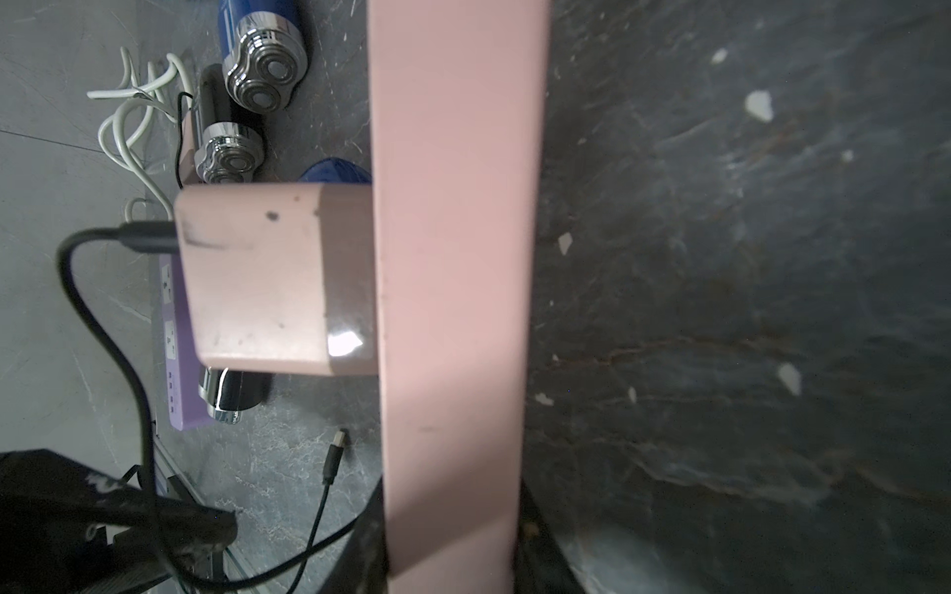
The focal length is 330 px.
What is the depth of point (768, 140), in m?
0.074
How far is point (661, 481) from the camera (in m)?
0.090
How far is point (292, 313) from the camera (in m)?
0.076
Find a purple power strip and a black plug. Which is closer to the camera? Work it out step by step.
Purple power strip: at (183, 368), depth ≈ 30.1 cm
Black plug: at (335, 452), depth ≈ 18.5 cm
Compare the depths: 18.5 < 30.1
Closer to the camera: black plug
